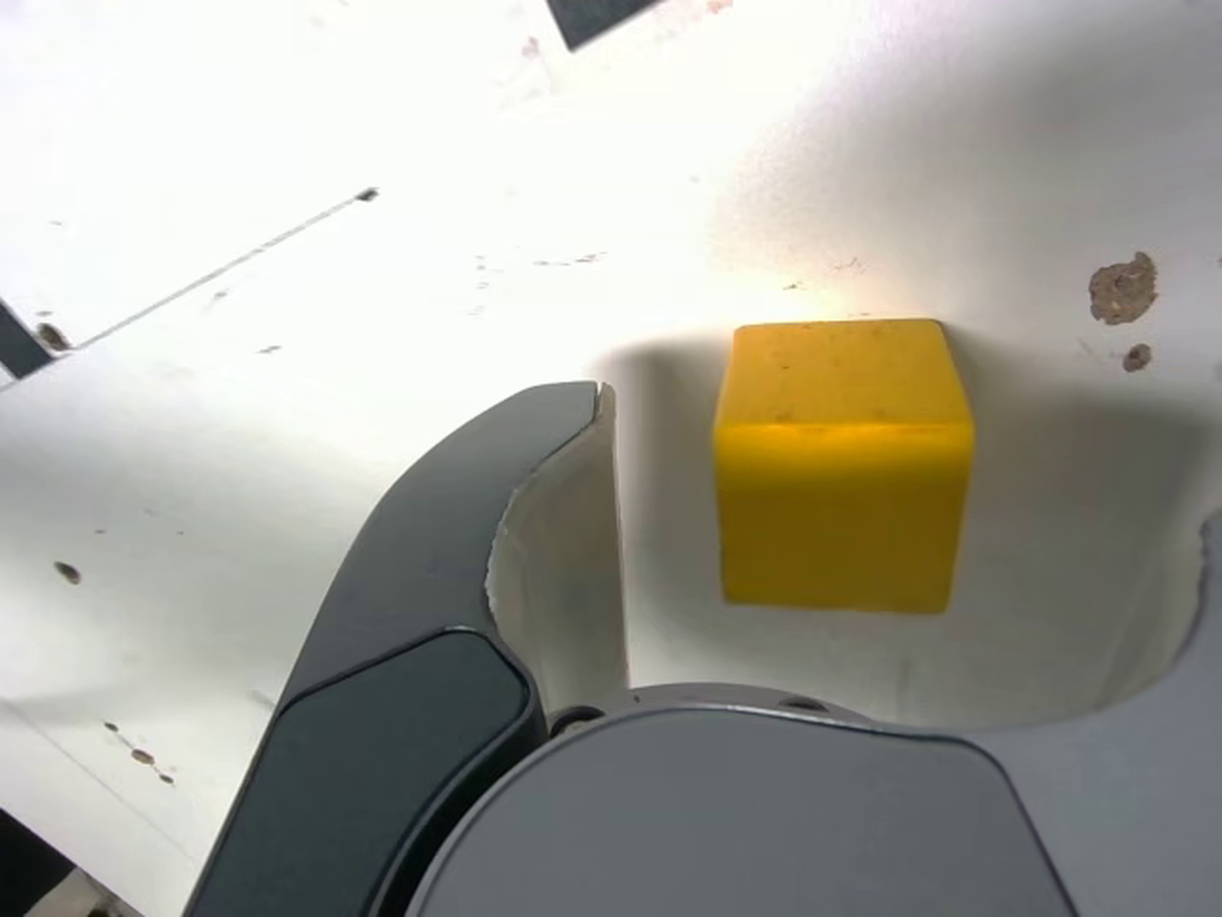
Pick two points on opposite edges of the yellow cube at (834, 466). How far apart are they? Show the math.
True span ≈ 3.5 cm
Endpoints: (715, 466), (970, 466)
Span in pixels = 970 − 715 = 255 px
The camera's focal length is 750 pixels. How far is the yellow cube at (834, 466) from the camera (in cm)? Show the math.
Depth = focal length × true span / span in pixels = 750 × 3.5 / 255 = 10.3 cm
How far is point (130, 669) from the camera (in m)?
0.290
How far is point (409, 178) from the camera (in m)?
0.152
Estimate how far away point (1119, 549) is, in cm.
16.1
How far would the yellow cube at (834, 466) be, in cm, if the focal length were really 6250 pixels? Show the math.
Depth = focal length × true span / span in pixels = 6250 × 3.5 / 255 = 85.8 cm
